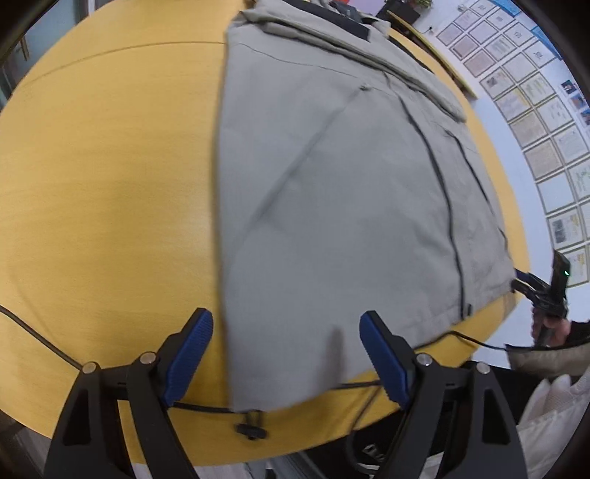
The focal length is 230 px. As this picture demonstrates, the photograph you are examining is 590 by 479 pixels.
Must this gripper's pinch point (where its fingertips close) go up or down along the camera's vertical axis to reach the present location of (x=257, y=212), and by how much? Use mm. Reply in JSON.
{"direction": "up", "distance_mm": 61}

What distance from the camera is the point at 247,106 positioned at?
0.171m

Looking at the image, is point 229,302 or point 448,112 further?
point 448,112

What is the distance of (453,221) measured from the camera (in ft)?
0.781

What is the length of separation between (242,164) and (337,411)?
0.209 m

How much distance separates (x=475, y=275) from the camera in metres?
0.240

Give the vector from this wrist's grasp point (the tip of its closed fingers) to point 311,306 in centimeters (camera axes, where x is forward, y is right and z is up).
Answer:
(2.5, 1.6, -0.5)

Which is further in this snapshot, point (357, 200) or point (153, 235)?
point (357, 200)

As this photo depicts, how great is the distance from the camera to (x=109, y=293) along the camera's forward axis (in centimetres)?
11.3

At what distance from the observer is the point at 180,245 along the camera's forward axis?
0.136m

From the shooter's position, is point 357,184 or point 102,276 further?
point 357,184

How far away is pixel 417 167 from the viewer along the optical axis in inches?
9.22

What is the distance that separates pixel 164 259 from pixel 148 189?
0.053 m

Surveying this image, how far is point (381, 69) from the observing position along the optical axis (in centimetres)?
27.4

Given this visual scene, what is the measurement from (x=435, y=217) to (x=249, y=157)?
0.702 ft

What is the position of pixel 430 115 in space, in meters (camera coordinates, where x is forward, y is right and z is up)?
(0.309, 0.268, 0.255)

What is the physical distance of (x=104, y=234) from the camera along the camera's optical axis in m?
0.119

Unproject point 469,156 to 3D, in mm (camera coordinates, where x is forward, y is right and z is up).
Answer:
(341, 391, 201)

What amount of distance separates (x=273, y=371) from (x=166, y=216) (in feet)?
0.419

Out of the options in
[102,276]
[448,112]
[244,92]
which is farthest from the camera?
[448,112]

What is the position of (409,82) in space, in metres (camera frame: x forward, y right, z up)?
(0.295, 0.229, 0.316)

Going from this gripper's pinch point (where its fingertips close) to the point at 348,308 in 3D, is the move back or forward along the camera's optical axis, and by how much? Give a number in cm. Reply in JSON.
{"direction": "forward", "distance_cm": 3.4}

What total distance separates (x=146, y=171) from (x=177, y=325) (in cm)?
11.2

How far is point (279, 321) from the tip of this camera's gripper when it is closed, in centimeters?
2.2

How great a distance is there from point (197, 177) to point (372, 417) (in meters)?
0.250

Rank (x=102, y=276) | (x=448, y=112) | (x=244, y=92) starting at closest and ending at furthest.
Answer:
(x=102, y=276), (x=244, y=92), (x=448, y=112)

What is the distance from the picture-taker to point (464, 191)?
10.84 inches
